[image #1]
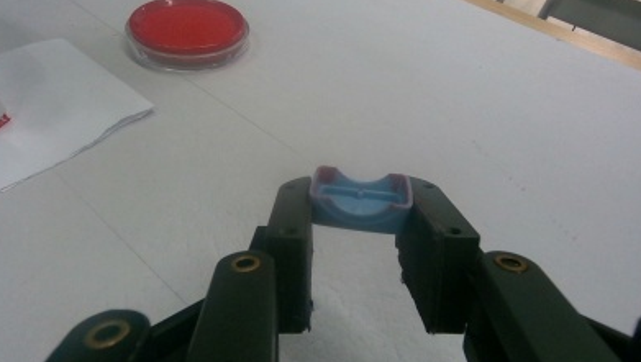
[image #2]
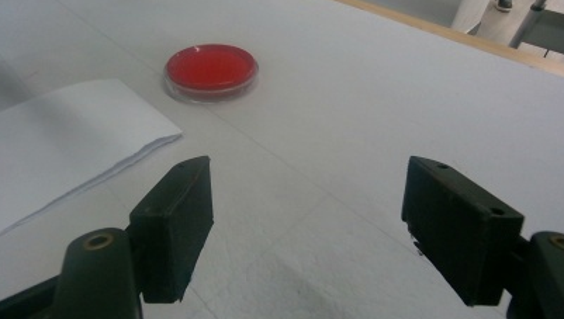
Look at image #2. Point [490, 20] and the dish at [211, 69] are 2.639 m apart.
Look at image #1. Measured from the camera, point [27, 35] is 0.236 m away.
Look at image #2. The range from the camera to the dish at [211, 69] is 0.259 m.
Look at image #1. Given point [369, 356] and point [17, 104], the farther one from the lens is point [17, 104].
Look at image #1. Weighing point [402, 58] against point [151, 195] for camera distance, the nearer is point [151, 195].
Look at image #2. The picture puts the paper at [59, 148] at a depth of 0.193 m.
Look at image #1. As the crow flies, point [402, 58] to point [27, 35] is 0.259 m.
